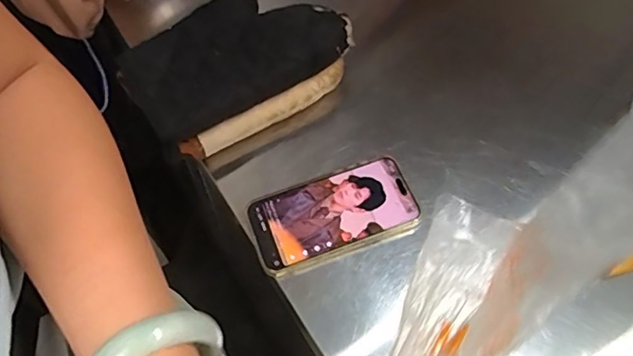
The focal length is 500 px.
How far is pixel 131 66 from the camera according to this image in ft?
1.70

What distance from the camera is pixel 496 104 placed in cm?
57.9

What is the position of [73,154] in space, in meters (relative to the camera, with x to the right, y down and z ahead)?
(-0.119, -0.012, 0.247)

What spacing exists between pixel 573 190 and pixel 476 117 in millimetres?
456

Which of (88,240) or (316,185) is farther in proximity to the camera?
(316,185)

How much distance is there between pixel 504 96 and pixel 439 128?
9.4cm

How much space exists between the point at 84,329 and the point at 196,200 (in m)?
0.28

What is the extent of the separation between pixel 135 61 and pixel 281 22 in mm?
157

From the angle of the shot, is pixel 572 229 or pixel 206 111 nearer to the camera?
pixel 572 229

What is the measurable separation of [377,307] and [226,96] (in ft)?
0.81

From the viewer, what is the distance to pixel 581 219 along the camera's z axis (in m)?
0.13

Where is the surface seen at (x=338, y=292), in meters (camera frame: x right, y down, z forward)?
(0.021, 0.105, 0.464)

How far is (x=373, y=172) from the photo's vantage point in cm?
50.7

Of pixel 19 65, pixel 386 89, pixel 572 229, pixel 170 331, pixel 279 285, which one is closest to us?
pixel 572 229

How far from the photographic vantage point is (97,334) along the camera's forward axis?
19.8 cm

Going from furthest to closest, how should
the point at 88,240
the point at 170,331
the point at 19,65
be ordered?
the point at 19,65 > the point at 88,240 > the point at 170,331

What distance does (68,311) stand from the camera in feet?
0.69

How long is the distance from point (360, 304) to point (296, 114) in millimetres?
215

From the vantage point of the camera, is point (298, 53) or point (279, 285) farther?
point (298, 53)

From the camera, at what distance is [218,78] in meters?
0.50

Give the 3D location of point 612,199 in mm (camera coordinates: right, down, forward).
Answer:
(76, 6, 130)

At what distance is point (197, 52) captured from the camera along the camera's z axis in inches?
20.22

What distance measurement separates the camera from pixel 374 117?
570 mm
